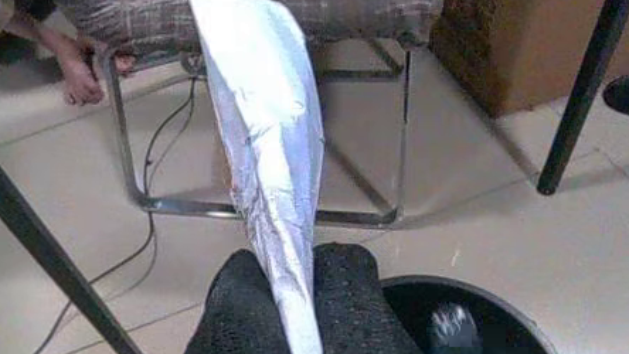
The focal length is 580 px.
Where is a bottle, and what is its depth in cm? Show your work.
Pixel: (455, 346)
Edges: (431, 350), (481, 345)
Size in pixels = sqrt((481 - 431)**2 + (350 - 345)**2) = 50 px
True size ~ 4.7 cm
Depth = focal length * true size / size in pixels = 580 * 4.7 / 50 = 54.5 cm
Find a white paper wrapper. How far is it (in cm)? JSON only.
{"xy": [254, 43], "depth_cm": 9.6}
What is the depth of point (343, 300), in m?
0.074
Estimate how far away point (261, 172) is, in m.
0.079
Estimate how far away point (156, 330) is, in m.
0.855
